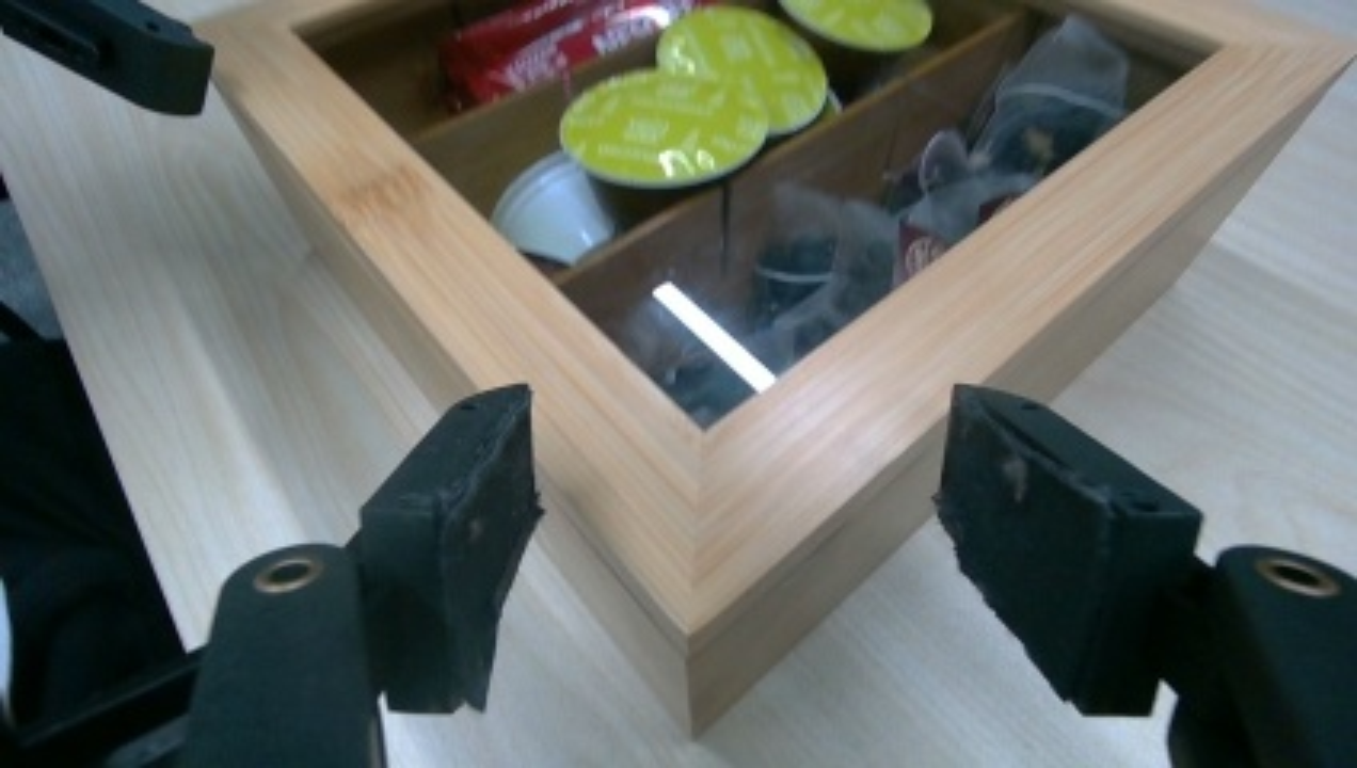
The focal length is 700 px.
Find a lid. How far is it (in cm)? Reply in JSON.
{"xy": [660, 129], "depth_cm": 17.4}
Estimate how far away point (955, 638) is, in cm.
17.8
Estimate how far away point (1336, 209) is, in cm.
26.9
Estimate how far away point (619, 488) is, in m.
0.108
